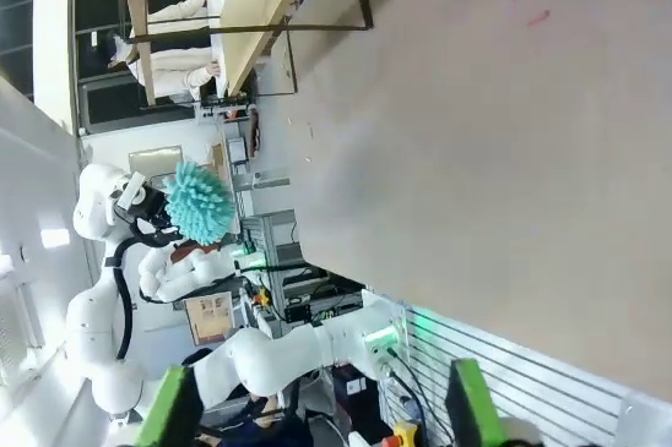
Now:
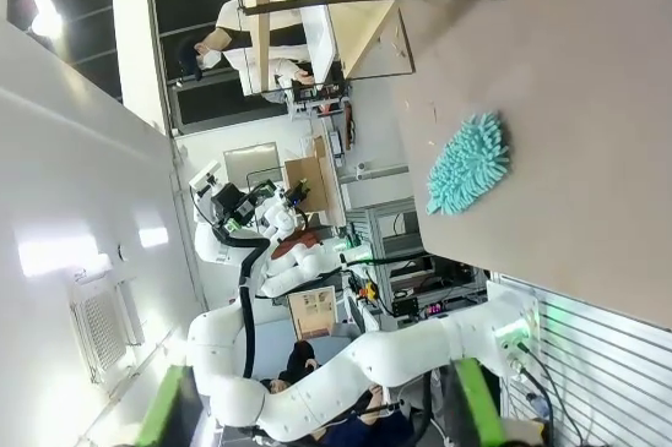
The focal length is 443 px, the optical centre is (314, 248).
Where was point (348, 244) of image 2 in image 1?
[245, 250]
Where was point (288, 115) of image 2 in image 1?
[195, 120]
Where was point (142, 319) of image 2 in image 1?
[43, 321]
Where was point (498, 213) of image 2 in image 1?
[360, 228]
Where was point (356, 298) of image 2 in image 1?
[251, 304]
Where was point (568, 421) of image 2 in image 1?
[437, 422]
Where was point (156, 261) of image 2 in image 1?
[57, 263]
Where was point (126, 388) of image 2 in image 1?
[28, 391]
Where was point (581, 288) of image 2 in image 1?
[427, 299]
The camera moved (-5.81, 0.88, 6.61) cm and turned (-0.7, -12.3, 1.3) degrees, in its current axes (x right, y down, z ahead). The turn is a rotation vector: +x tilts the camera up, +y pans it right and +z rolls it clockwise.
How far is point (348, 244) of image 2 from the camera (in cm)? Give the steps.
Same point in image 1: (245, 250)
Lens distortion: small
With the camera's turn undone = (245, 250) rotated by (0.7, 12.3, -1.3) degrees = (341, 245)
Disparity in x = 341 − 348 = -7 px, too small to triangulate
Estimated depth ≈ 288.1 cm
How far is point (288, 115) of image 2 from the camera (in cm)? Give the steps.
Same point in image 1: (195, 120)
Lens distortion: too large to triangulate
Estimated depth ≈ 585.0 cm
